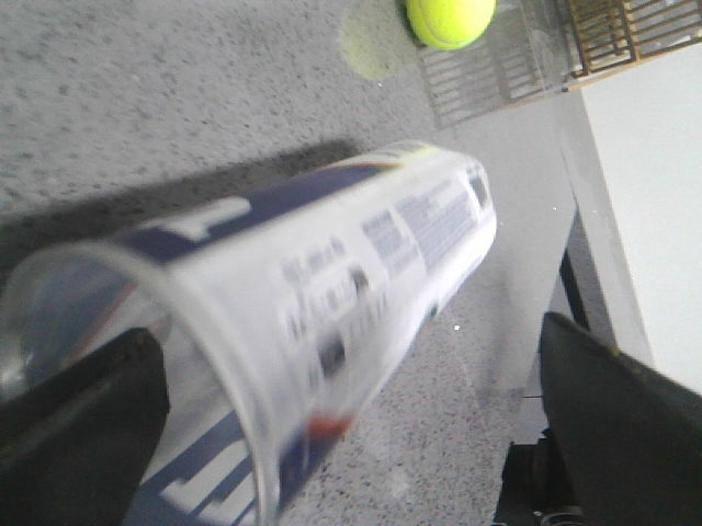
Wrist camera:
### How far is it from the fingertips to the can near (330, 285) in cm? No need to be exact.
3

